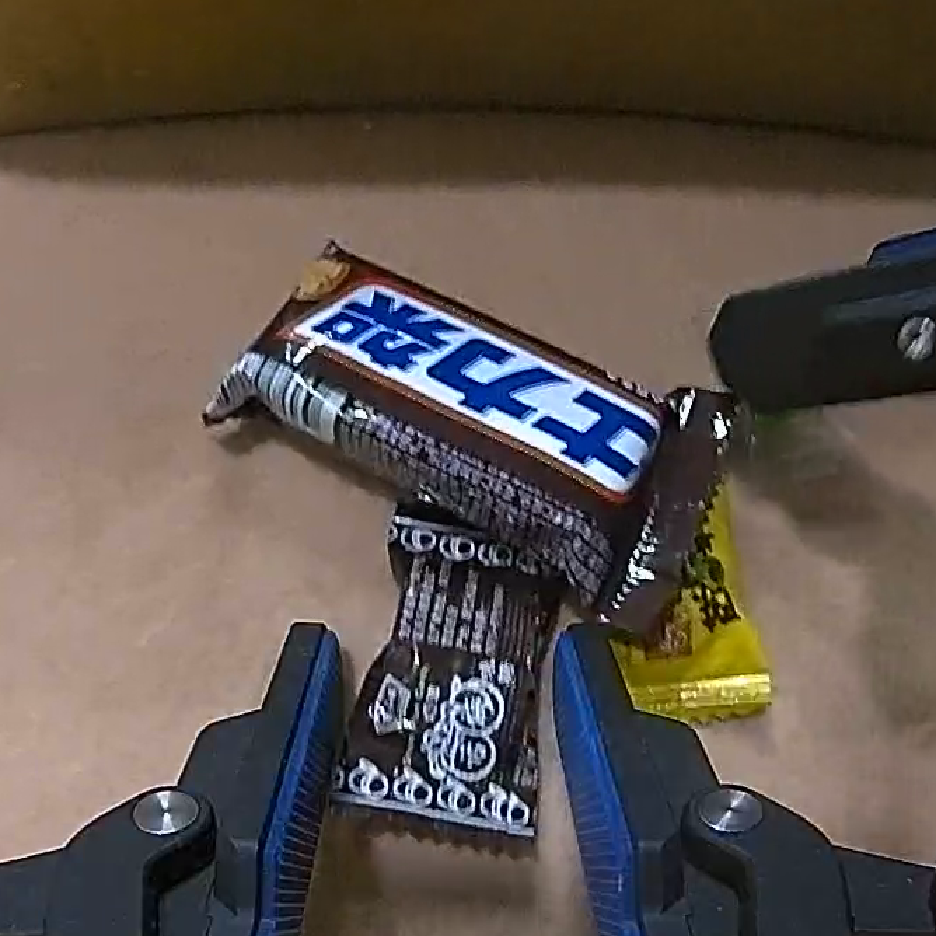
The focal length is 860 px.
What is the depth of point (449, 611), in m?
0.121
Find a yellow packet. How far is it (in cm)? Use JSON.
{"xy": [698, 618], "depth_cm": 12.3}
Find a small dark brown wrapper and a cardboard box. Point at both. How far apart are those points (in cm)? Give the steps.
Small dark brown wrapper: pixel (458, 701), depth: about 11.5 cm
Cardboard box: pixel (464, 16), depth: about 14.1 cm
Gap in the image plane: about 11.1 cm
Depth gap = 14.1 - 11.5 = 2.6 cm
Straight-line distance = sqrt(gap in the image plane^2 + depth gap^2) = sqrt(11.1^2 + 2.6^2) = 11.4 cm
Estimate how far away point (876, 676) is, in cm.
12.9
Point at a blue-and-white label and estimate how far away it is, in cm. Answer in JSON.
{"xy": [481, 381], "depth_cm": 12.3}
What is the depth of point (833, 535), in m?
0.139
